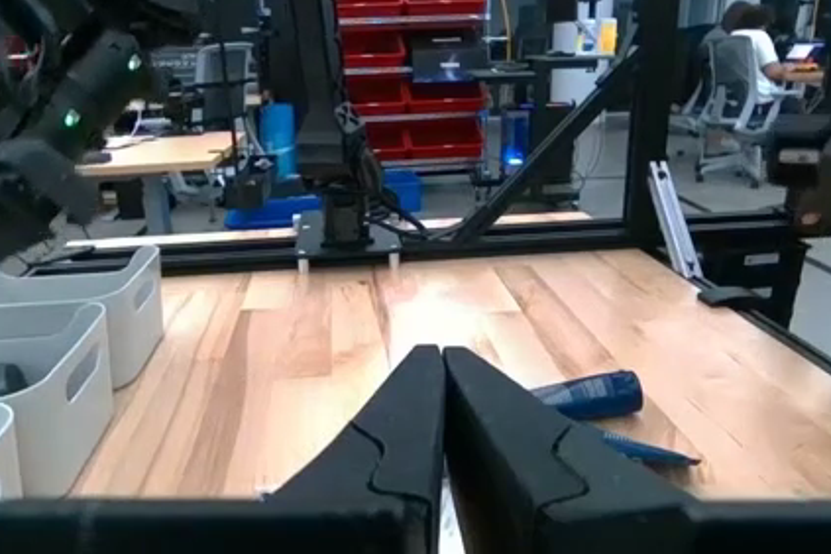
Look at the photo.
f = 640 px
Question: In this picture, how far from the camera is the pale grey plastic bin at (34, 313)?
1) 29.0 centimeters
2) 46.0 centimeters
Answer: 2

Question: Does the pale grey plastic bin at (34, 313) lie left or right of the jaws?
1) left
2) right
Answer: 1

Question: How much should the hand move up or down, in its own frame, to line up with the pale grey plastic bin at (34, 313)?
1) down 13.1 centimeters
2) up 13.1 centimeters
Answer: 1

